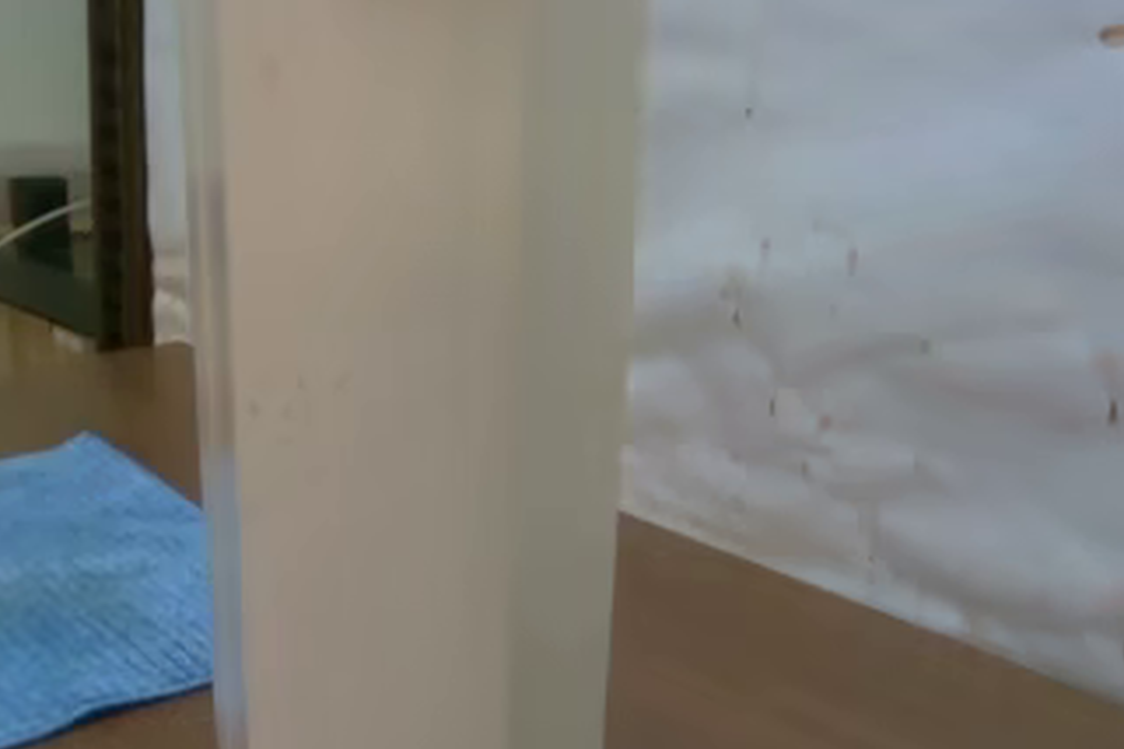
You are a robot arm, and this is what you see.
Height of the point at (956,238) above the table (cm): 16.6
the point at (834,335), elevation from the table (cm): 11.7
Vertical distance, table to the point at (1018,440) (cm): 9.1
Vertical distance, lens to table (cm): 24.3
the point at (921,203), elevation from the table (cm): 17.8
